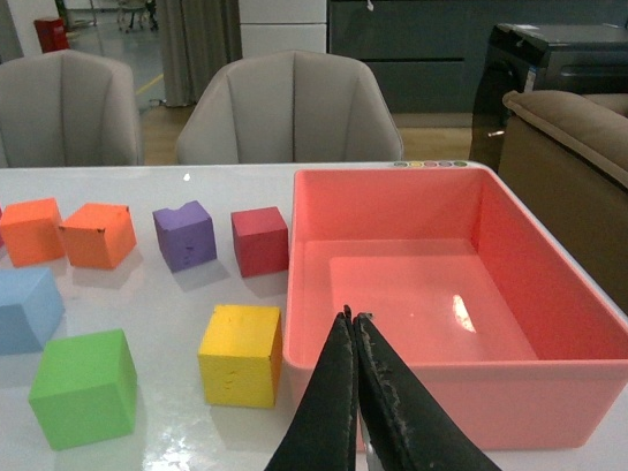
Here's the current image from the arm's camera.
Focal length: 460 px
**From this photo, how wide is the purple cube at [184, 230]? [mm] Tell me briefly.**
Around 66 mm across.

